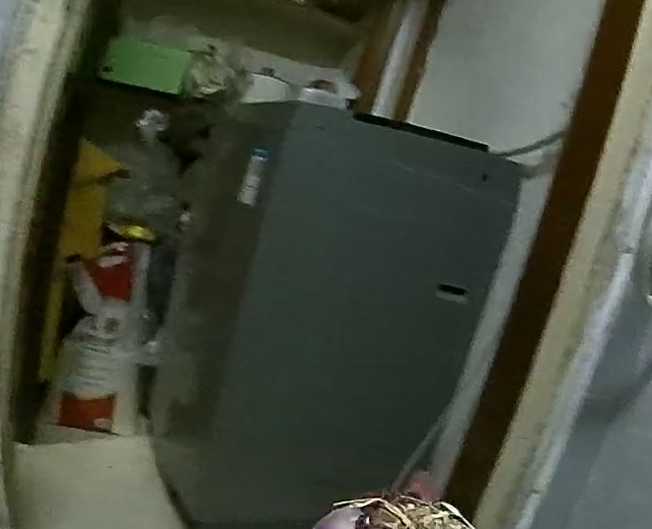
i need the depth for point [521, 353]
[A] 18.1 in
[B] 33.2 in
[B] 33.2 in

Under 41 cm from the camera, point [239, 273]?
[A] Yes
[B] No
[B] No

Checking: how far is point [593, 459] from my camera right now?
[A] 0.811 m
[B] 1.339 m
[A] 0.811 m

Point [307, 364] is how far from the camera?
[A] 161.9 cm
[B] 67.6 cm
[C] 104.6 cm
[C] 104.6 cm

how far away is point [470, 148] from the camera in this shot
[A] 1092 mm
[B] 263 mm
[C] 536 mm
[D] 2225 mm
[A] 1092 mm

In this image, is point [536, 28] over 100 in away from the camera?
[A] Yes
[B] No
[B] No

